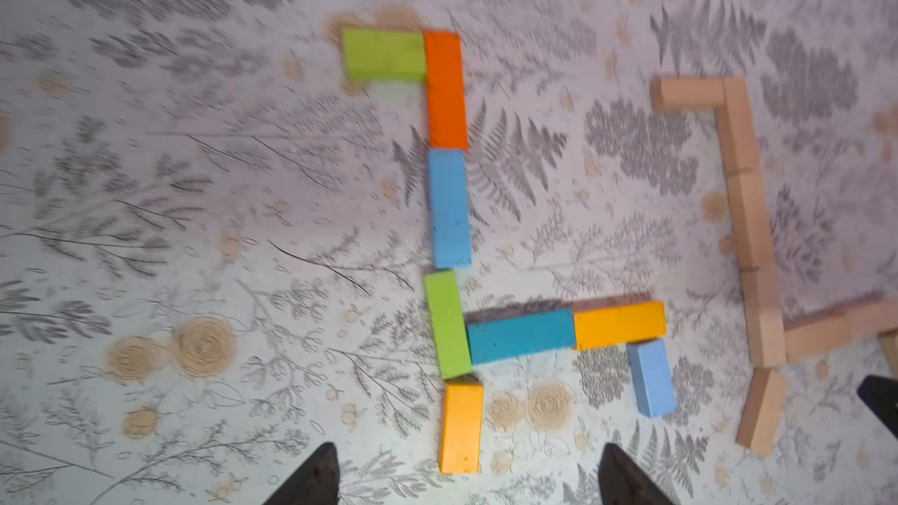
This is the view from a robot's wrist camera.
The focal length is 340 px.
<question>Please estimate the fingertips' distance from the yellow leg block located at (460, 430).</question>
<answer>6.5 in</answer>
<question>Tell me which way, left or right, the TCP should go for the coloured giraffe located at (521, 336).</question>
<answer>right</answer>
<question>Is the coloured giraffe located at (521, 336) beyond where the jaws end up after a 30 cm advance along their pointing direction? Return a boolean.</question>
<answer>false</answer>
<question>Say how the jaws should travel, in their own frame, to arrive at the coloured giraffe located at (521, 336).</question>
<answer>1.5 in to the right, 3.0 in down, 5.8 in forward</answer>
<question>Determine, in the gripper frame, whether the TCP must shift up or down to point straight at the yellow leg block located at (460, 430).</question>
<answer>down</answer>
